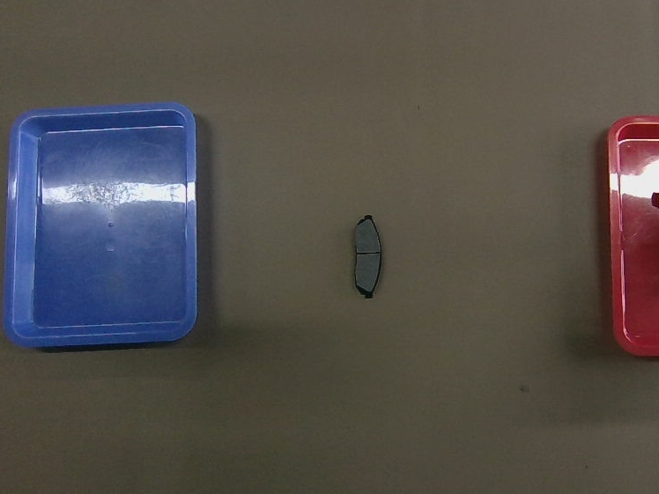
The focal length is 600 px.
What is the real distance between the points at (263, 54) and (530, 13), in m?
0.40
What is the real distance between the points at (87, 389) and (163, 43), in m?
0.51
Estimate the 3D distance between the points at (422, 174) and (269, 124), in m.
0.23
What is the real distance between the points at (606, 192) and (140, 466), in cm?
74.2
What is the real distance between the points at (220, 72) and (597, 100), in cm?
55.5
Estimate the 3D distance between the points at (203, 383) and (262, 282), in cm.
16.1
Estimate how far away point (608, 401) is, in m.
0.84
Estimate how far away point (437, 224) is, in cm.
85.5
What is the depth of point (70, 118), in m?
0.85
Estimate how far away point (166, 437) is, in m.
0.82
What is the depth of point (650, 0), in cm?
89.5
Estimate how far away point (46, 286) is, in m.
0.85
